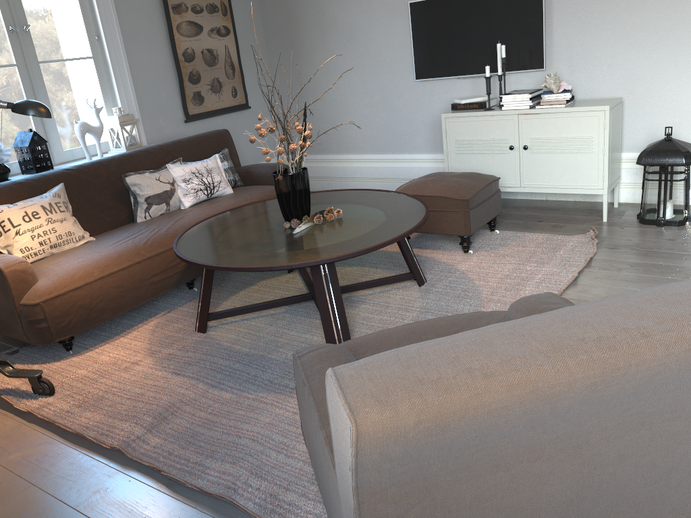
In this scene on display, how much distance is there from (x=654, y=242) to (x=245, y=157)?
357 centimetres

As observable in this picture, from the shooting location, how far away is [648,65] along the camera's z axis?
3968 millimetres

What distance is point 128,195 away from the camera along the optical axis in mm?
3880

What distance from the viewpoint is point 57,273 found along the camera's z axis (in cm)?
296

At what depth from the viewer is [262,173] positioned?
440cm

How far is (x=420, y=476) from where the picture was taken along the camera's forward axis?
101cm

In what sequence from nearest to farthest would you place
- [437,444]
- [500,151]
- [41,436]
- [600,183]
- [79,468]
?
[437,444] < [79,468] < [41,436] < [600,183] < [500,151]

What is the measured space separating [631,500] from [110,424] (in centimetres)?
187

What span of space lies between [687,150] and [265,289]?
2.65m

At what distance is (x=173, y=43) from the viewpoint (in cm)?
479

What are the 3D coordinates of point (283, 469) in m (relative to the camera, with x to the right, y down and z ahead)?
(-0.21, 0.71, 1.98)

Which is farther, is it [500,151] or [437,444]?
[500,151]

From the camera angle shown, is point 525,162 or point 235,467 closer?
point 235,467

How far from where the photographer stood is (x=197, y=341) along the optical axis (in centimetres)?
298

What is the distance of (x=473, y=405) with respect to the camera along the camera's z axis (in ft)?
3.07

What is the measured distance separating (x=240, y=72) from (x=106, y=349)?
10.6 ft

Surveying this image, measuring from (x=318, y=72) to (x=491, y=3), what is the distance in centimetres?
172

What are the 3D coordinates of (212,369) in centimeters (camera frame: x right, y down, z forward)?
(-59, 51, 264)

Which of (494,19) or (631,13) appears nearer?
(631,13)

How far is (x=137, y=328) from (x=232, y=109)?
275cm

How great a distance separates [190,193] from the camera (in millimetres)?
3936

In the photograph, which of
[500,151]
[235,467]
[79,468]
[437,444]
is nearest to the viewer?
[437,444]

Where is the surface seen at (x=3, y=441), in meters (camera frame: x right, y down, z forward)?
(-1.36, 0.74, 2.38)
